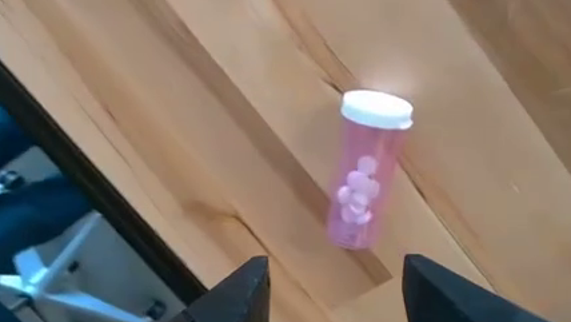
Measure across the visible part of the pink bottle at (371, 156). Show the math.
Real size ≈ 7.3 cm
Endpoints: (361, 248), (379, 91)
Size in pixels = √((379 − 361)² + (248 − 91)²) = 158 px
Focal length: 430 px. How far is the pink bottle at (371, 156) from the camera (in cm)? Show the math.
Depth = focal length × real size ÷ size in pixels = 430 × 7.3 ÷ 158 = 19.9 cm
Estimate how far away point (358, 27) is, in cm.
17.3
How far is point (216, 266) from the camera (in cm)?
24.5
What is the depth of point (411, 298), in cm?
9.9
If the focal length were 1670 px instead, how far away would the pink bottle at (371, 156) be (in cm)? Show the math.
Depth = focal length × real size ÷ size in pixels = 1670 × 7.3 ÷ 158 = 77.2 cm
